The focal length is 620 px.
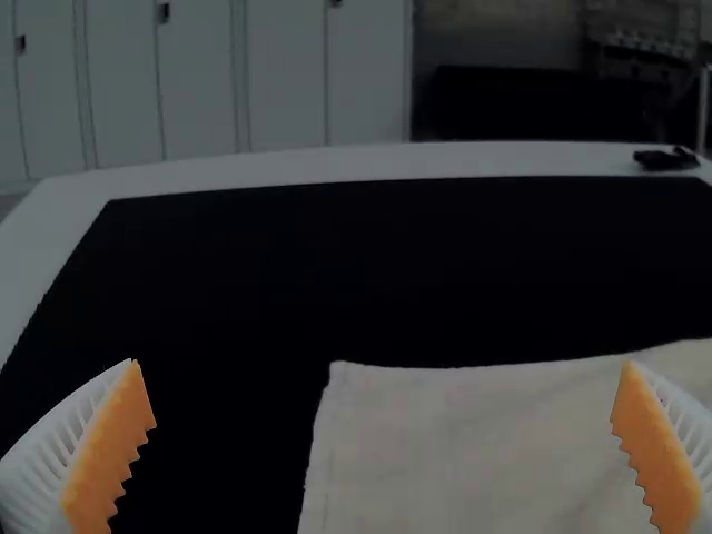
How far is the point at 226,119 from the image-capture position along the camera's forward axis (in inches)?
127.32

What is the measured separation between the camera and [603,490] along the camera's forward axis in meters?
0.335

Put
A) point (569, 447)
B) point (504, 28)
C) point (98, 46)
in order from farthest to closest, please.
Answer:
1. point (504, 28)
2. point (98, 46)
3. point (569, 447)

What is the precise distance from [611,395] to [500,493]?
0.134 metres

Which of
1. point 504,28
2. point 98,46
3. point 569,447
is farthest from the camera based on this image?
point 504,28

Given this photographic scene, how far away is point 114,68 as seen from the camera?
2946 mm

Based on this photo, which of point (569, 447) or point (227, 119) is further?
point (227, 119)

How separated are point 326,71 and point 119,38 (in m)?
1.228

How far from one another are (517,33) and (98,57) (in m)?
2.611

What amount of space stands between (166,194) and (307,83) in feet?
8.311

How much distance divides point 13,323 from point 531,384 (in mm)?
506

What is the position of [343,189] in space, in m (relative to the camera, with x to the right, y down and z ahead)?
(-0.061, -0.120, 0.830)

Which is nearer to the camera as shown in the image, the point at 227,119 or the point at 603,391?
the point at 603,391

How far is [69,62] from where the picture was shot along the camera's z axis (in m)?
2.864

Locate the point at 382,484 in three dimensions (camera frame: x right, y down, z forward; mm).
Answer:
(-4, 124, 351)

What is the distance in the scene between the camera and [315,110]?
3.301 metres

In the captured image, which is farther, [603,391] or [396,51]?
[396,51]

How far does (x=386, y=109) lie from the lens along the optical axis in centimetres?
336.6

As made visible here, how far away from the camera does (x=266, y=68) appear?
10.277 feet

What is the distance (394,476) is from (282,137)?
3180 mm

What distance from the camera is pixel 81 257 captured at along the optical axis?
0.639 m

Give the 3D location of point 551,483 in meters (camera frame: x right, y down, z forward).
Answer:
(0.100, 0.126, 0.346)

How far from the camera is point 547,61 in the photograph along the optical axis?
3.740 metres
